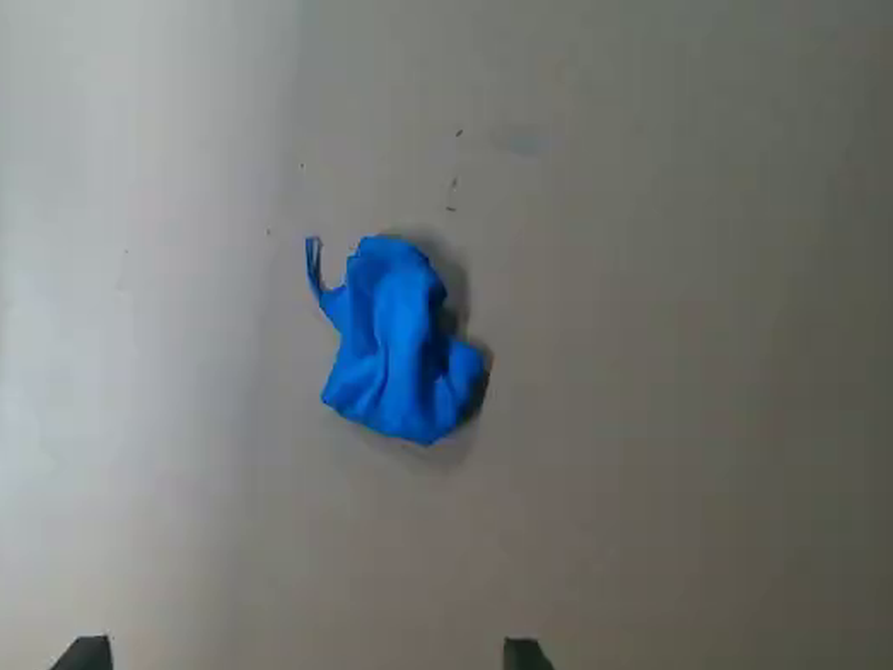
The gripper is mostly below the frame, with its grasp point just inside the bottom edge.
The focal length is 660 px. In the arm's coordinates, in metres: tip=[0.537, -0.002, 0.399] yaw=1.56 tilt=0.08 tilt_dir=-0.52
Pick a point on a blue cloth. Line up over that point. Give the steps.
Blue cloth: pixel (405, 380)
Where the gripper would land: (358, 395)
Gap right in the image ~ 0.036 m
Gap up in the image ~ 0.013 m
Image right, in the arm's axes = (cos(yaw), sin(yaw)) = (cos(1.56), sin(1.56)) = (0.011, 1.000)
Image up, in the arm's axes = (-sin(yaw), cos(yaw)) = (-1.000, 0.011)
Move = gap right * image right + gap up * image up = 0.036 * (0.011, 1.000) + 0.013 * (-1.000, 0.011) = (-0.013, 0.036) m
Goal = tip + move = (0.537, -0.002) + (-0.013, 0.036) = (0.524, 0.034) m
Distance to move = sqrt((-0.013)**2 + 0.036**2) = 0.038 m
Already lined up (within 0.02 m)? 0.038 >= 0.02, so no
